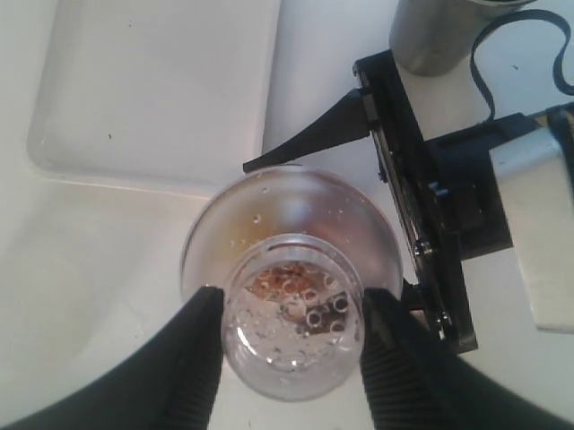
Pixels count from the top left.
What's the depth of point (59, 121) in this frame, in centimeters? Roughly 35.8 centimeters from the viewpoint.
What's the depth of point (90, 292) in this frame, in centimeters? Roughly 33.6 centimeters from the viewpoint.
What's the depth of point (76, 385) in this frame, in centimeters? Roughly 33.3 centimeters from the viewpoint.
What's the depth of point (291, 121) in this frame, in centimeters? Roughly 34.9 centimeters from the viewpoint.
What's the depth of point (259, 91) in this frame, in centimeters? Roughly 35.3 centimeters from the viewpoint.
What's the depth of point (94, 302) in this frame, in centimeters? Roughly 33.5 centimeters from the viewpoint.
